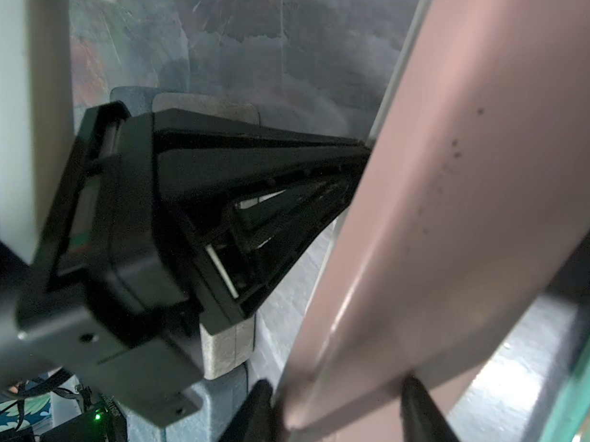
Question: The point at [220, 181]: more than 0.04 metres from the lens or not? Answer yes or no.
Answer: Yes.

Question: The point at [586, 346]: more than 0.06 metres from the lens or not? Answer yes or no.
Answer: Yes.

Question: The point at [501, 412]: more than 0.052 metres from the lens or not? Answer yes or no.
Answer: Yes.

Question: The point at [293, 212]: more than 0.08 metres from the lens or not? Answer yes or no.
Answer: Yes.

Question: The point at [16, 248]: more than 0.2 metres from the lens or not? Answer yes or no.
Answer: No.

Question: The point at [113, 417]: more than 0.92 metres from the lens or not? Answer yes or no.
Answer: No.

